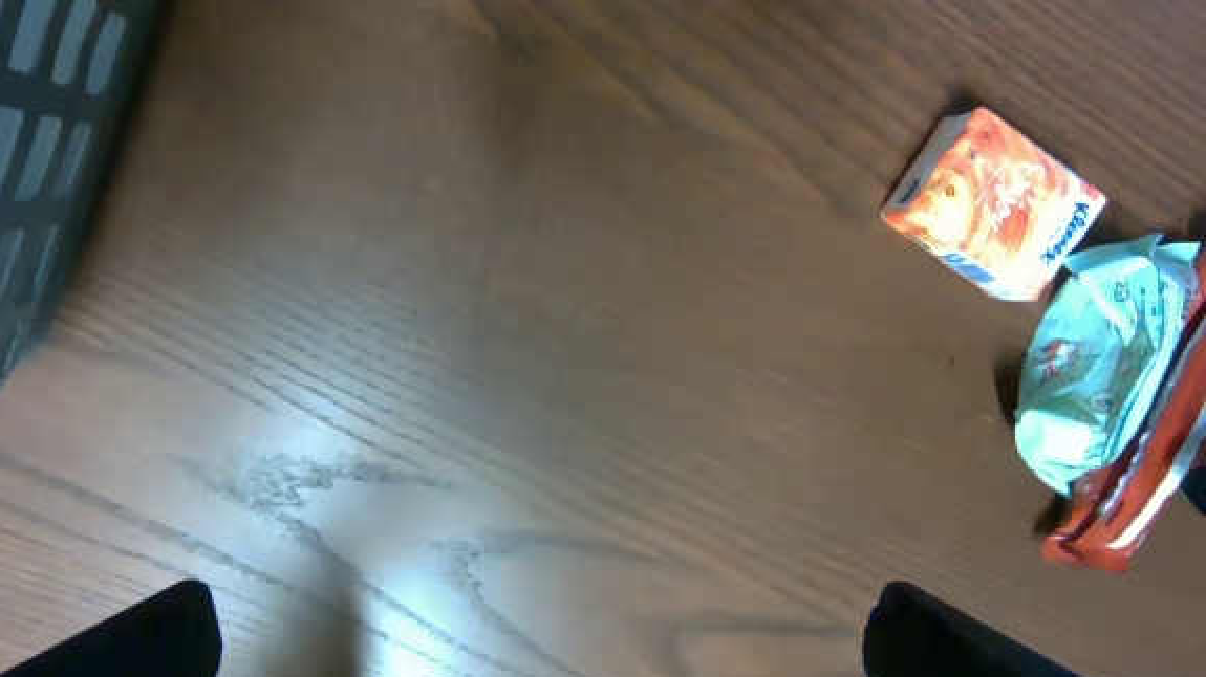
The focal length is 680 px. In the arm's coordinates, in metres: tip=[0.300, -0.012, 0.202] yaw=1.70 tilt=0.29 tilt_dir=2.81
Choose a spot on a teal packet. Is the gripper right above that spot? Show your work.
Teal packet: at (1110, 328)
Spot straight below the gripper: (475, 364)
Offset right in the picture ≈ 0.286 m
Offset up in the picture ≈ 0.017 m
Picture right, in the arm's axes = (cos(yaw), sin(yaw)) = (cos(1.70), sin(1.70)) = (-0.129, 0.992)
Picture up, in the arm's axes = (-sin(yaw), cos(yaw)) = (-0.992, -0.129)
Move = offset right · picture right + offset up · picture up = 0.286 · (-0.129, 0.992) + 0.017 · (-0.992, -0.129) = (-0.054, 0.282) m
Goal = tip + move = (0.300, -0.012) + (-0.054, 0.282) = (0.246, 0.270) m
Distance to move = √((-0.054)² + 0.282²) = 0.287 m
Lined up (within 0.02 m)? 0.287 ≥ 0.02, so no
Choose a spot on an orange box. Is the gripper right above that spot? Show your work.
Orange box: at (993, 206)
Spot straight below the gripper: (475, 364)
Offset right in the picture ≈ 0.213 m
Offset up in the picture ≈ 0.069 m
Picture right, in the arm's axes = (cos(yaw), sin(yaw)) = (cos(1.70), sin(1.70)) = (-0.129, 0.992)
Picture up, in the arm's axes = (-sin(yaw), cos(yaw)) = (-0.992, -0.129)
Move = offset right · picture right + offset up · picture up = 0.213 · (-0.129, 0.992) + 0.069 · (-0.992, -0.129) = (-0.096, 0.202) m
Goal = tip + move = (0.300, -0.012) + (-0.096, 0.202) = (0.204, 0.190) m
Distance to move = √((-0.096)² + 0.202²) = 0.224 m
Lined up (within 0.02 m)? 0.224 ≥ 0.02, so no
